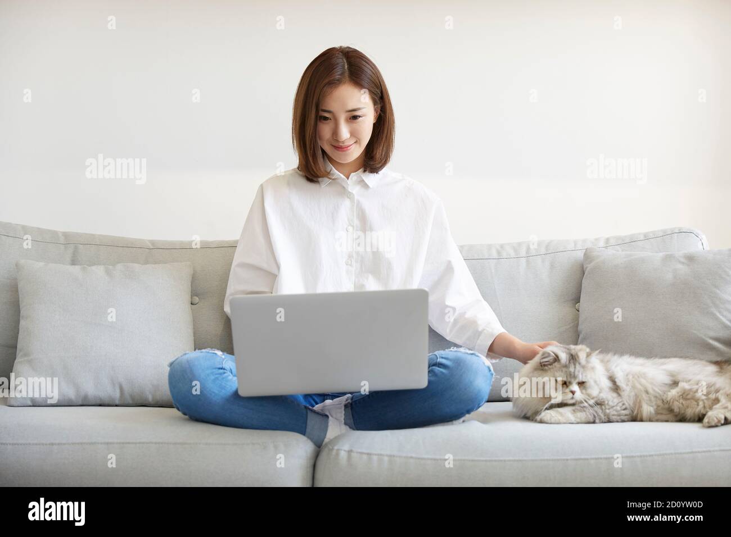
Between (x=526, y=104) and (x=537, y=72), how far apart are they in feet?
0.46

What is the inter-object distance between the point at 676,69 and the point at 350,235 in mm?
1768

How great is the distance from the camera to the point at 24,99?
8.96 feet

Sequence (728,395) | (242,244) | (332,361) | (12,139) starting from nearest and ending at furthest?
(332,361)
(728,395)
(242,244)
(12,139)

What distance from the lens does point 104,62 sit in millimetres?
2750

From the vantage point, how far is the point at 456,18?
2.85 meters

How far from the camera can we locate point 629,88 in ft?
9.44

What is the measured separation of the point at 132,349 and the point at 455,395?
1.00 m

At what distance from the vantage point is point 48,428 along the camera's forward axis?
1.59 metres

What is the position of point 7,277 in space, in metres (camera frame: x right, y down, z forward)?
(-1.12, 0.03, 2.16)

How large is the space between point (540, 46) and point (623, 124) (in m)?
0.48

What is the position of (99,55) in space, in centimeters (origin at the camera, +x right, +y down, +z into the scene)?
(-106, -85, 275)

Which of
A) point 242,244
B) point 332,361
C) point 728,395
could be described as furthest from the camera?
point 242,244

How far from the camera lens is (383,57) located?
282 centimetres

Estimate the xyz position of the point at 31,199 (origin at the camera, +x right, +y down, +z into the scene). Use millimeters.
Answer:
(-1323, -275, 2725)

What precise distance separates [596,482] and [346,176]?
3.69 ft

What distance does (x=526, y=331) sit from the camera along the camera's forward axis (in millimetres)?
2162

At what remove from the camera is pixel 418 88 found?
2826 mm

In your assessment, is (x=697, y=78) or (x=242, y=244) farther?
(x=697, y=78)

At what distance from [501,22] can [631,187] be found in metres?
0.88

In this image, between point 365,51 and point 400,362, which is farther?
point 365,51

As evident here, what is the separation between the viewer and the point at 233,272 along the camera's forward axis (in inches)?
79.9
